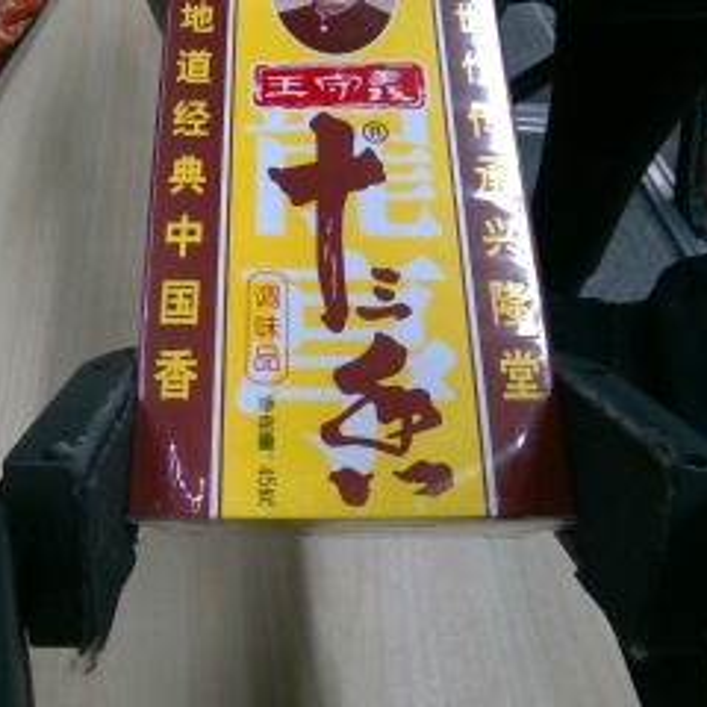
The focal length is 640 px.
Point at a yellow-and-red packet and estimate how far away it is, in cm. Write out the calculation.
Location: (346, 363)
Opposite edges: (147, 259), (533, 262)
Size in pixels = sqrt((533 - 147)^2 + (262 - 259)^2) = 386 px
Physical size ≈ 5.2 cm
Distance = focal length * physical size / size in pixels = 640 * 5.2 / 386 = 8.6 cm
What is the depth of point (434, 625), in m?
0.154
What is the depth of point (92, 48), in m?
0.273
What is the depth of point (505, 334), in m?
0.082
